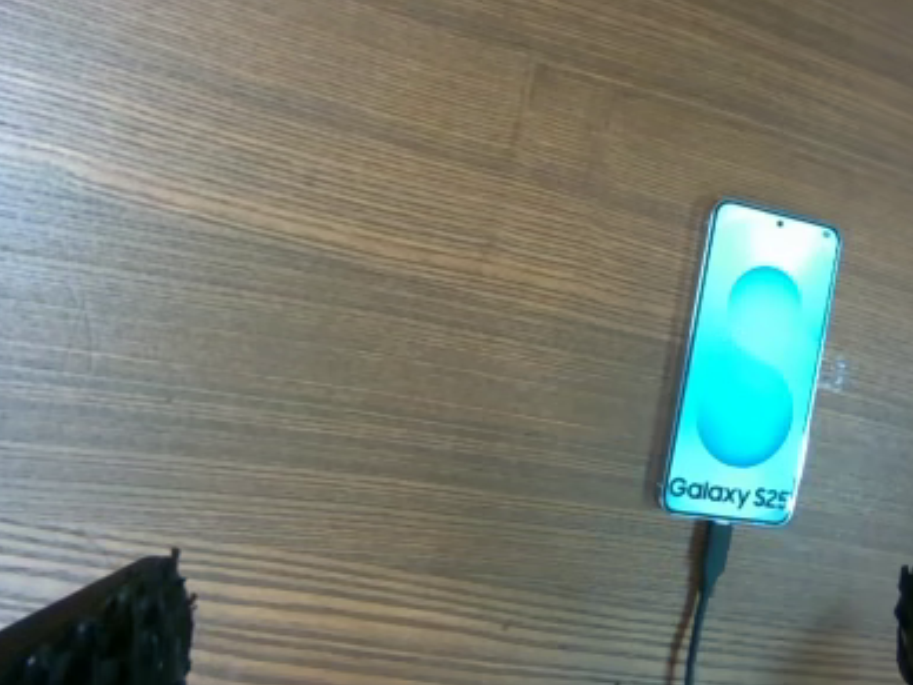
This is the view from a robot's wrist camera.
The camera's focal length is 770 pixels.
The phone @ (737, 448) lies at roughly 35.6 cm from the camera.
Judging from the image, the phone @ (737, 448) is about 14.6 cm long.
